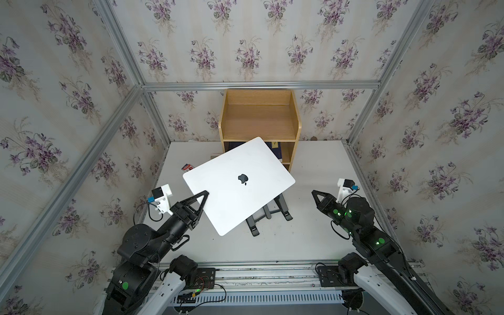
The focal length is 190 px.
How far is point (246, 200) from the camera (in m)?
0.86
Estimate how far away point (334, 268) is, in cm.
76.4
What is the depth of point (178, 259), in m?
0.67
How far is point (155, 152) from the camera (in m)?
1.13
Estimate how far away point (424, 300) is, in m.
0.44
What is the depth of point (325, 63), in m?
0.91
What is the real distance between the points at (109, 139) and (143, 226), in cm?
48.4
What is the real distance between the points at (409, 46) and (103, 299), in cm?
158.4
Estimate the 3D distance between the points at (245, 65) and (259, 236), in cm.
80.2
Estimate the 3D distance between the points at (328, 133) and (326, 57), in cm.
48.7
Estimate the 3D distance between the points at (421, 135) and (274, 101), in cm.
63.5
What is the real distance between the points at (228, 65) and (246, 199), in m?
0.64
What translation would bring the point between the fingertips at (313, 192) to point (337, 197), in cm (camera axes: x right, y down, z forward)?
5.0, 0.0, -9.5
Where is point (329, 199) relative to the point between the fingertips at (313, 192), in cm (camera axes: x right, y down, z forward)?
2.0, 0.5, -10.8
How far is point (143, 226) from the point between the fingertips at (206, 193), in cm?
18.4
